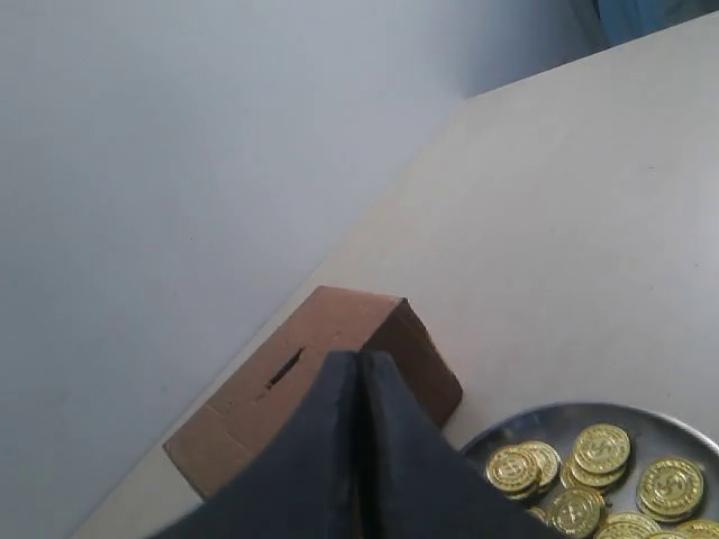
[INFO] point (427, 217) camera depth: 77.3cm
[INFO] point (115, 385) camera depth: 65.6cm
[INFO] point (18, 213) camera depth: 59.7cm
